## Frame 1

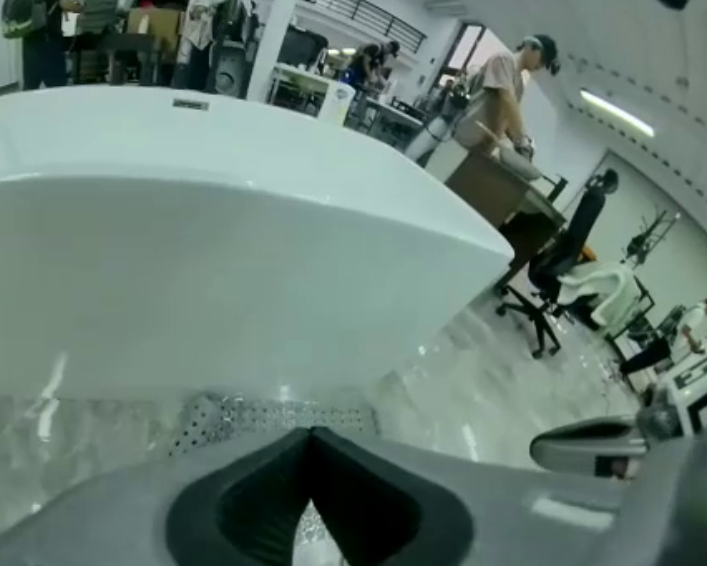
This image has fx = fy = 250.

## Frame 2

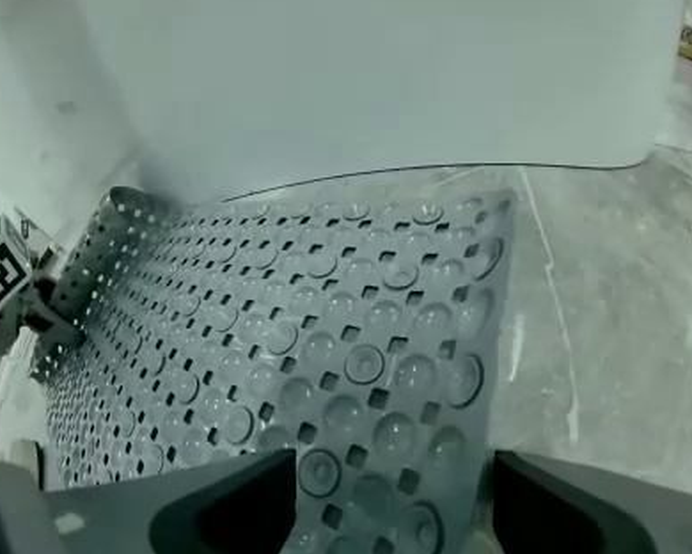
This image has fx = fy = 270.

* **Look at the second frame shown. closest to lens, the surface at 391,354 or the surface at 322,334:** the surface at 391,354
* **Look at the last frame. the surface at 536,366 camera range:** 0.092 m
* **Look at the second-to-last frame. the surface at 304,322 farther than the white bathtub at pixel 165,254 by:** 0.187 m
